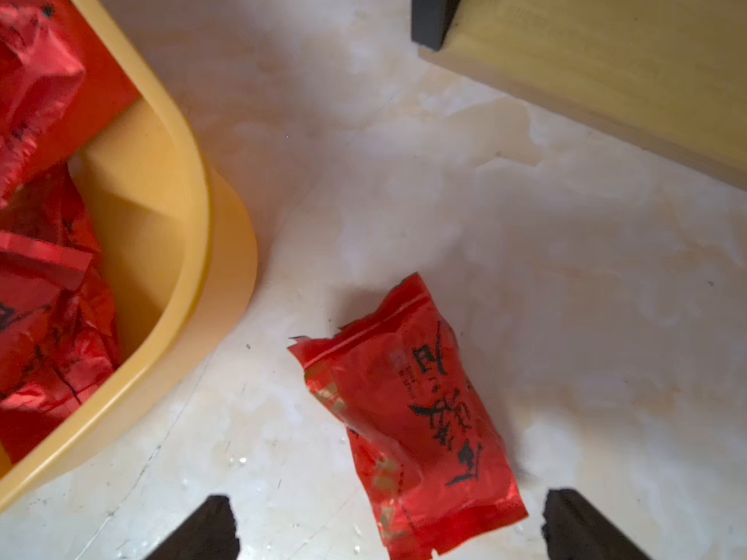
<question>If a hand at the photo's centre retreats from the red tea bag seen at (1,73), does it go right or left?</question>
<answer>right</answer>
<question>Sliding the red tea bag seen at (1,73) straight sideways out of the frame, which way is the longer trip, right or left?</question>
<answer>right</answer>
